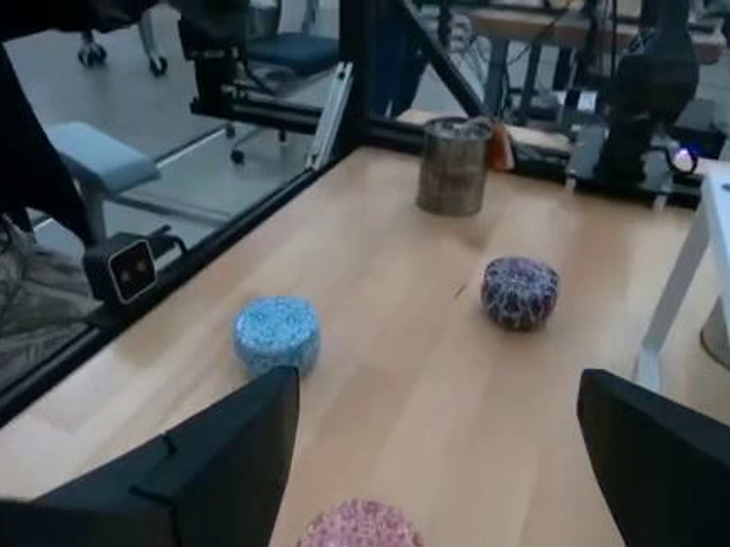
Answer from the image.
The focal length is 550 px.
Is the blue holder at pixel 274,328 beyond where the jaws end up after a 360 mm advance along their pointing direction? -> No.
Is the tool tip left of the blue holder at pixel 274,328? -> No.
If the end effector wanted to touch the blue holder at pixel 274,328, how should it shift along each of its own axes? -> Left: 95 mm; down: 94 mm; forward: 250 mm.
